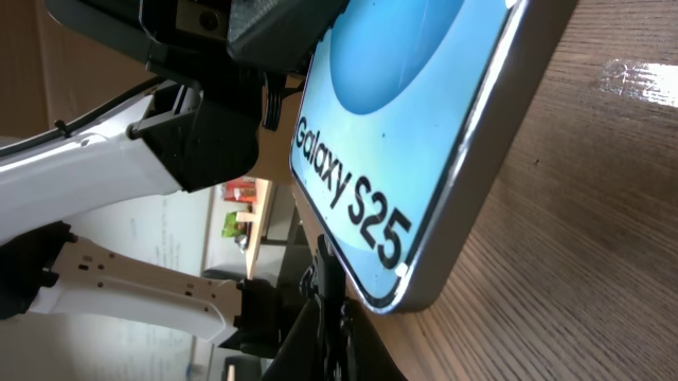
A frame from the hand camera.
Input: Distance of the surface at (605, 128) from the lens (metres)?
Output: 0.189 m.
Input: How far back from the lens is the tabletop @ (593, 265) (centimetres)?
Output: 18.4 cm.
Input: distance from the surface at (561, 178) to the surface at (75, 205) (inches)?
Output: 12.9 in.
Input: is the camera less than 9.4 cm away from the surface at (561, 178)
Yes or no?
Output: No.
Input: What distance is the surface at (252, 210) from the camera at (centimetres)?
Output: 228.3 cm.
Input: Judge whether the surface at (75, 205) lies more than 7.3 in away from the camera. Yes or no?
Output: Yes.
